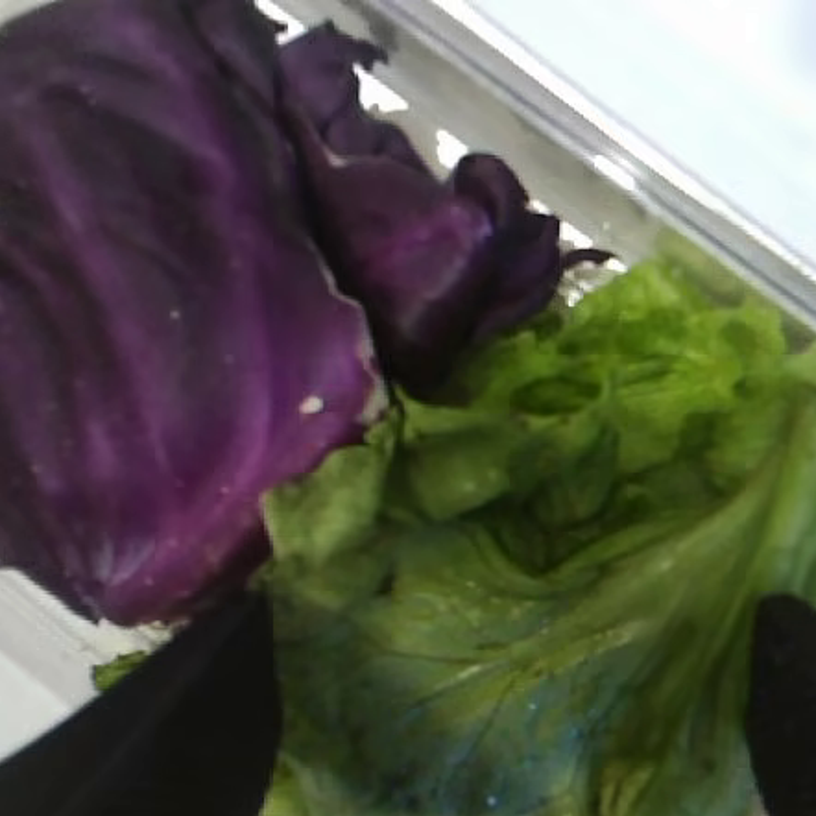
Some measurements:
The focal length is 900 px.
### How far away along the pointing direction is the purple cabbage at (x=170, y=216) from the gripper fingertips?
0.029 meters

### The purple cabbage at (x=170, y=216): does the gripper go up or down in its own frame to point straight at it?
Up

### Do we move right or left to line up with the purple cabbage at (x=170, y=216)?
Left

